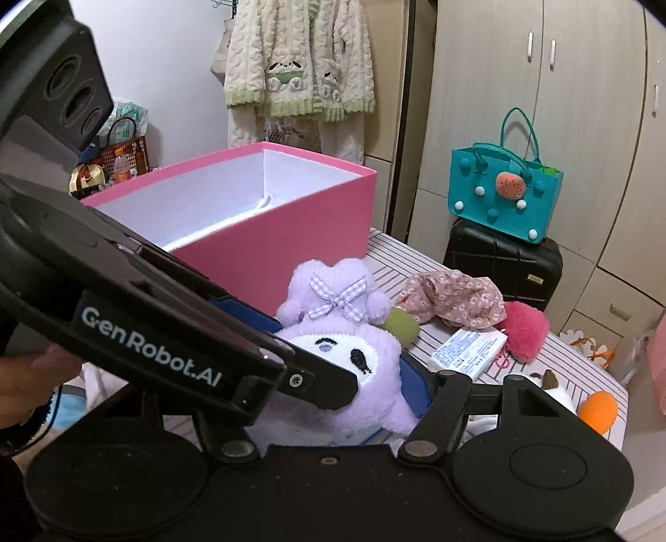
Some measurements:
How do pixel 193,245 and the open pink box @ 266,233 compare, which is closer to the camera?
pixel 193,245
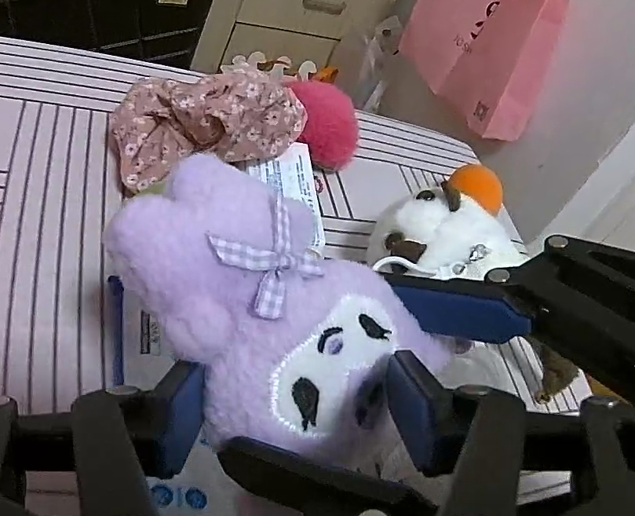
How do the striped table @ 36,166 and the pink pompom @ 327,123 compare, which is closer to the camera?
the striped table
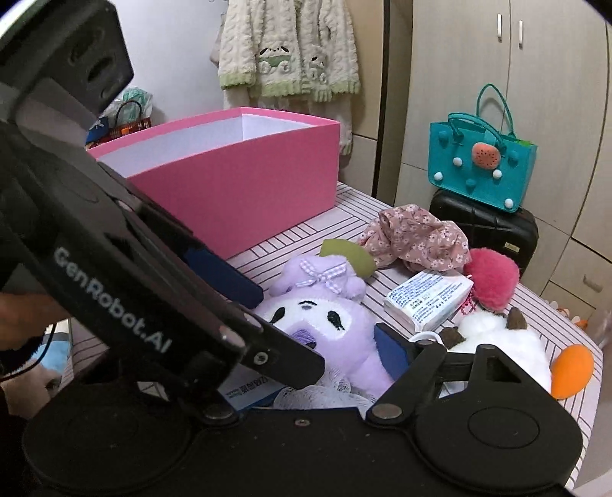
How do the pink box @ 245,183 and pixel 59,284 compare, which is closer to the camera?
pixel 59,284
